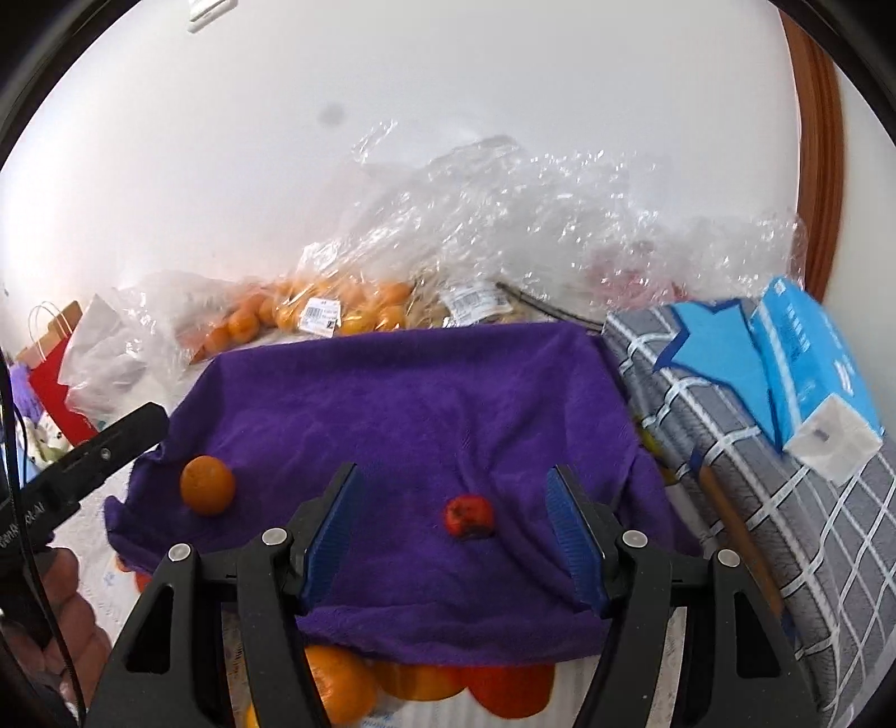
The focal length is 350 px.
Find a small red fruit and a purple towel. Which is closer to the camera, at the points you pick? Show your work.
Small red fruit: at (468, 514), depth ≈ 15.7 cm
Purple towel: at (440, 415), depth ≈ 23.3 cm
Depths: 15.7 < 23.3
Closer to the camera: small red fruit
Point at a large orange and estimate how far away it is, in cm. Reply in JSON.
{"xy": [406, 676], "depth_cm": 11.4}
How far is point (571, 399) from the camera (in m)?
0.211
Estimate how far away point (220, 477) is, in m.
0.180
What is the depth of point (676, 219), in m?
0.301
